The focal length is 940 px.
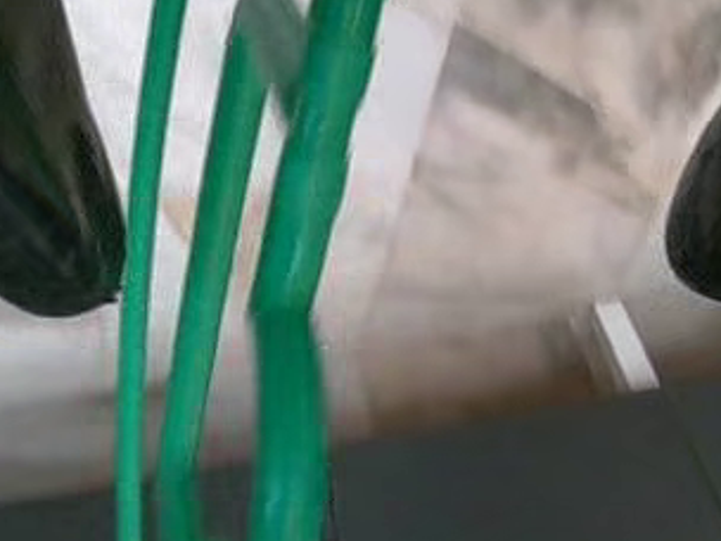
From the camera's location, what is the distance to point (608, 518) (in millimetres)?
860

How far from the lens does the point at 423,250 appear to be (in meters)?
1.08

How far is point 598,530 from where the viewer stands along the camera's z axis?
0.85m

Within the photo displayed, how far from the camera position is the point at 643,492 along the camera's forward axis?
0.88m

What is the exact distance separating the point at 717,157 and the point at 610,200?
1.02 metres

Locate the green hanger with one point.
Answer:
(278, 314)

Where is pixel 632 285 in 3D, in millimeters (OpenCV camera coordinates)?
(340, 20, 1184)

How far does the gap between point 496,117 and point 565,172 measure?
0.12 metres

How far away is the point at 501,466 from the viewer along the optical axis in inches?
35.71

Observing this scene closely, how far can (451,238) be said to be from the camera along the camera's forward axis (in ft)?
3.53

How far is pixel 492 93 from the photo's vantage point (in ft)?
3.15

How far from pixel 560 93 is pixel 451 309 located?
0.31 meters

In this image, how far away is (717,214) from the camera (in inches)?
3.78

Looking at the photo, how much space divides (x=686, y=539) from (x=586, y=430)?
142 millimetres

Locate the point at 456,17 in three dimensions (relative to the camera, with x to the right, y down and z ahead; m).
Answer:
(0.090, -0.234, 0.899)
